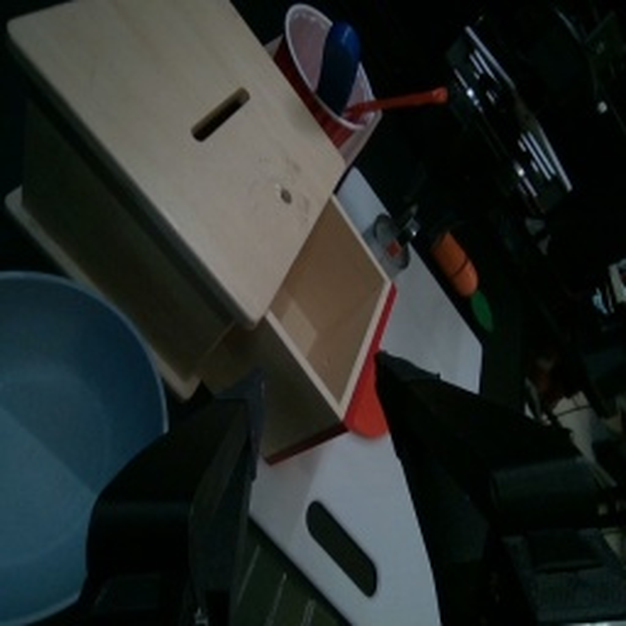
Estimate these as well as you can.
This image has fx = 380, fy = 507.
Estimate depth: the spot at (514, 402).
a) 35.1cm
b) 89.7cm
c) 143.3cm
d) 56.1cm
d
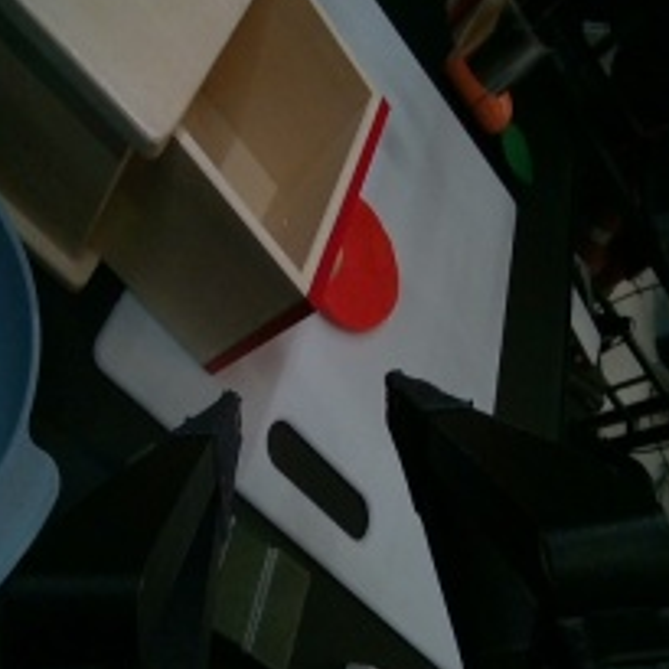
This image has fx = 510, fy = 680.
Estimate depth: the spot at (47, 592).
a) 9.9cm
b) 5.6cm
b
